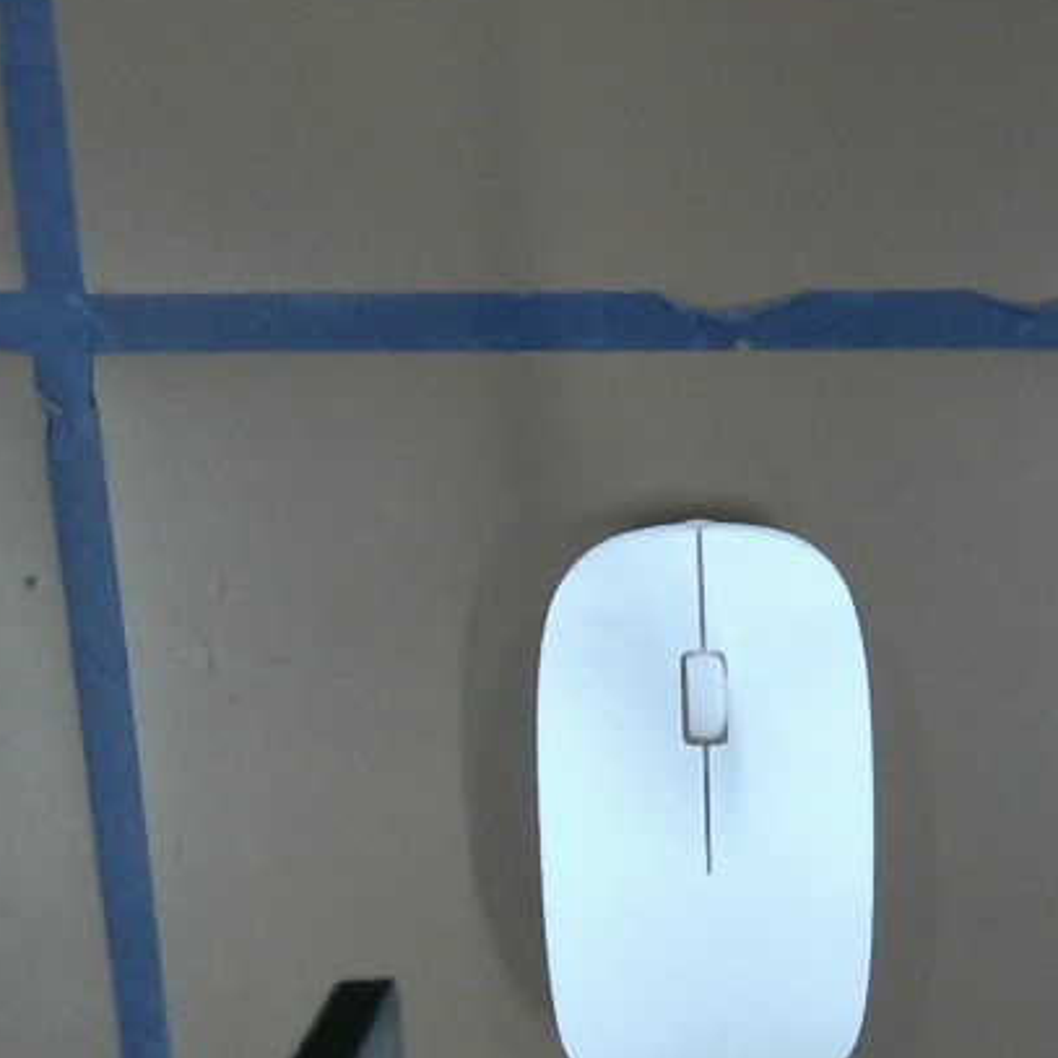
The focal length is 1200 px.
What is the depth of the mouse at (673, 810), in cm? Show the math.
Actual span ≈ 5.7 cm
Opposite edges: (540, 814), (873, 806)
Span in the image = sqrt((873 - 540)^2 + (814 - 806)^2) = 333 px
Depth = focal length * actual span / span in the image = 1200 * 5.7 / 333 = 20.5 cm
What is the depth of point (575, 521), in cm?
21.6
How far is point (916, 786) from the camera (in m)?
0.23
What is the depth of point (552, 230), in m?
0.20
